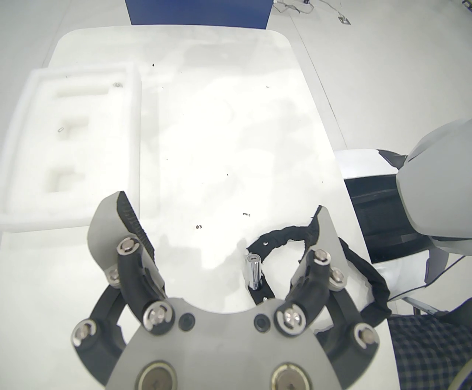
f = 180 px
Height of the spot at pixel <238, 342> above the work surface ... 22 centimeters
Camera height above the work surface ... 28 centimeters
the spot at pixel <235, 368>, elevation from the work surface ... 22 centimeters
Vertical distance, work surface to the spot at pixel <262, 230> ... 0 centimeters
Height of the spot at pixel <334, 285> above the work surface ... 20 centimeters
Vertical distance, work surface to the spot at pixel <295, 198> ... 0 centimeters
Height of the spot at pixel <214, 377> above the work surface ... 22 centimeters
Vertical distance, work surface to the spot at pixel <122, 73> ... 3 centimeters
